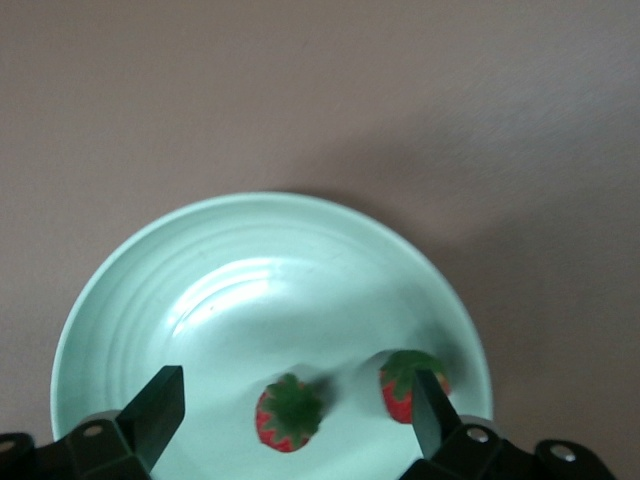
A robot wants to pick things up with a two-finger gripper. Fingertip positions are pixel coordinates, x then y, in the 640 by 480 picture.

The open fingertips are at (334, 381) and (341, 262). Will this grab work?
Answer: No

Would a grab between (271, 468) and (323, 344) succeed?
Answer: Yes

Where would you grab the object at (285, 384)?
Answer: [[239, 390], [343, 420]]

